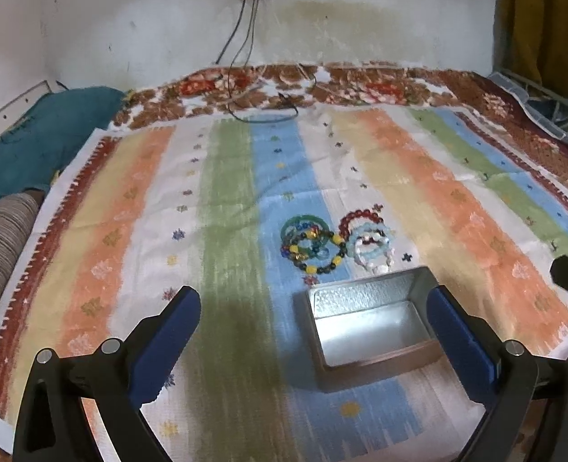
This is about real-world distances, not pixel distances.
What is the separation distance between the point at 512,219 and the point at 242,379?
545mm

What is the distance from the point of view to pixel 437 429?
188mm

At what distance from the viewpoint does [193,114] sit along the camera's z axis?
2.568ft

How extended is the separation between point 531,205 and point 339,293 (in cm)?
52.4

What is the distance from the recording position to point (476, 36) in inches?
33.21

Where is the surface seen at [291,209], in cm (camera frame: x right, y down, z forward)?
(1.2, -3.7, 46.3)

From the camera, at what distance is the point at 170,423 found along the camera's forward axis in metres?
0.218

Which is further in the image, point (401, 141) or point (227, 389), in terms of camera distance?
point (401, 141)

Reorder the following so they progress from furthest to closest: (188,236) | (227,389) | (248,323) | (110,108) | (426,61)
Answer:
1. (426,61)
2. (110,108)
3. (188,236)
4. (248,323)
5. (227,389)

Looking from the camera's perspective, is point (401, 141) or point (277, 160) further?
point (401, 141)

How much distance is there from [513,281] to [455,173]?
0.307 m

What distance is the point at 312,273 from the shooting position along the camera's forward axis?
0.366 meters

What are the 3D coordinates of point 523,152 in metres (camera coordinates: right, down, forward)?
(0.775, -0.245, 0.629)

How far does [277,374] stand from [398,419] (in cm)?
13.2

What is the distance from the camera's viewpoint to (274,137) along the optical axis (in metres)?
0.650

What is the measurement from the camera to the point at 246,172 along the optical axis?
547 millimetres

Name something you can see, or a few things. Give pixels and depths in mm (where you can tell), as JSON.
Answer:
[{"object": "teal pillow", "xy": [33, 139]}, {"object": "floral blanket", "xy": [399, 87], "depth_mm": 872}, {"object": "striped cloth", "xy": [228, 203], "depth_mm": 479}]

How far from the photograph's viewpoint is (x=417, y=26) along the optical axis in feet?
2.775
